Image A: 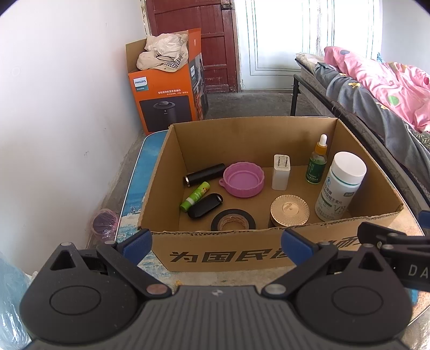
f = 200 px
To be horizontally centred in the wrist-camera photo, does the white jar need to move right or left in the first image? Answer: left
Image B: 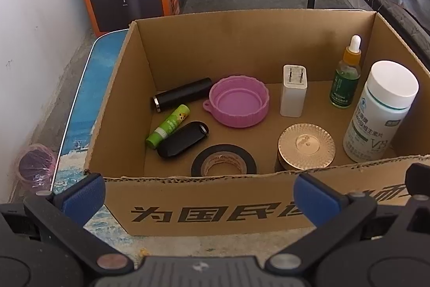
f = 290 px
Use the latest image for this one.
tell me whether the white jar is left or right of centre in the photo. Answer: right
